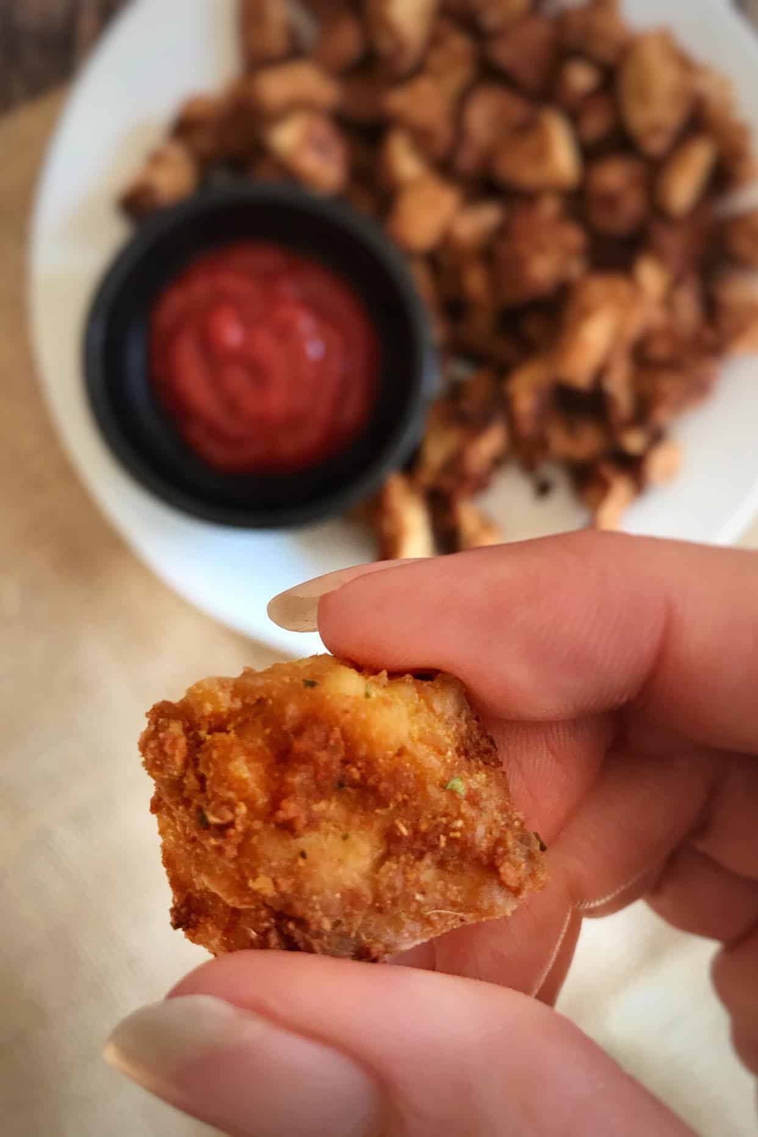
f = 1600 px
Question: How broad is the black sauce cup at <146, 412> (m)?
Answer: roughly 0.078 m

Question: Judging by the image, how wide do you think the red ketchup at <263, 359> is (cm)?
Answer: Something like 5.3 cm.

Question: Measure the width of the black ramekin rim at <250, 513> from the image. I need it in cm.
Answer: Probably around 7.8 cm.

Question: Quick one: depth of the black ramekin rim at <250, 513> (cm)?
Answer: Close to 34.8 cm.

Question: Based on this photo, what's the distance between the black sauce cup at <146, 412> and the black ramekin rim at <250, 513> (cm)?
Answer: I'd say 3.4 cm.

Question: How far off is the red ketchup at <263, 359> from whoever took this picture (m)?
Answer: About 0.351 m from the camera.

